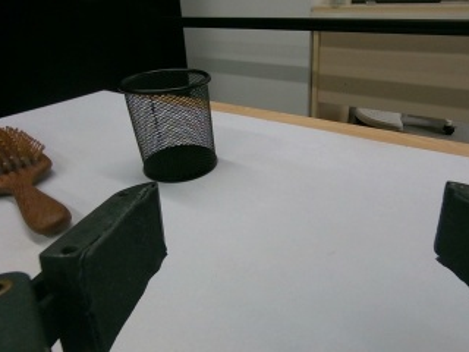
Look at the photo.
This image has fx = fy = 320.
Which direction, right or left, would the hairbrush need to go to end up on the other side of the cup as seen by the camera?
Right.

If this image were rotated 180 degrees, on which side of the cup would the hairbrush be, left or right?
Right.

